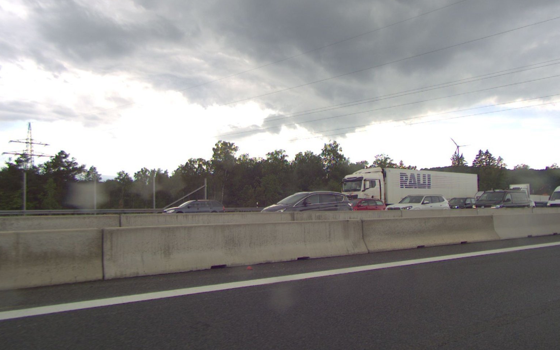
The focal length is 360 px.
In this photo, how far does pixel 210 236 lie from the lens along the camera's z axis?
6823mm

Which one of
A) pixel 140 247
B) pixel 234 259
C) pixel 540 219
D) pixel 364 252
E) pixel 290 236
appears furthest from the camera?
pixel 540 219

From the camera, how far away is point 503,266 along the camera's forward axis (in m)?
7.44

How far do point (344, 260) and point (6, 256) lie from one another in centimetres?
603

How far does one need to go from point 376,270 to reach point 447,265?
151 cm

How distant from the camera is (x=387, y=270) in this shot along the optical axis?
7.20 m

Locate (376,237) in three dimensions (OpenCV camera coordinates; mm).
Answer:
(2474, 1549, 9295)

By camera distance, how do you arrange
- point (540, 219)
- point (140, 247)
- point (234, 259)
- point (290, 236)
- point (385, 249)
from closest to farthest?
1. point (140, 247)
2. point (234, 259)
3. point (290, 236)
4. point (385, 249)
5. point (540, 219)

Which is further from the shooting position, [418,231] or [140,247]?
[418,231]

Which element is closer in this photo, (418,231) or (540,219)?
(418,231)

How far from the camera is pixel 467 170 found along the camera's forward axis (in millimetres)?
37119

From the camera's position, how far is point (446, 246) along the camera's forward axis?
991 cm

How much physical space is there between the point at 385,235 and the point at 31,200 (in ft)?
195

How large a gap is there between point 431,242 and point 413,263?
111 inches

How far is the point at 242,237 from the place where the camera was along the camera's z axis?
23.5 feet

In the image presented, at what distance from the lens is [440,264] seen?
7.32 m

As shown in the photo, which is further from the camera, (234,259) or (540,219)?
(540,219)

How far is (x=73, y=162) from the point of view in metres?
62.2

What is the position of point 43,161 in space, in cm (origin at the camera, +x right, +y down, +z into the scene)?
(-3861, -221, 5629)

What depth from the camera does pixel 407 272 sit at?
270 inches

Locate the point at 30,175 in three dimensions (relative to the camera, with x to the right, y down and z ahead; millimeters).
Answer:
(-41025, 8, 56615)

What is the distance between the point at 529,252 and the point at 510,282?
4153mm

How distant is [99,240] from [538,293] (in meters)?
6.88
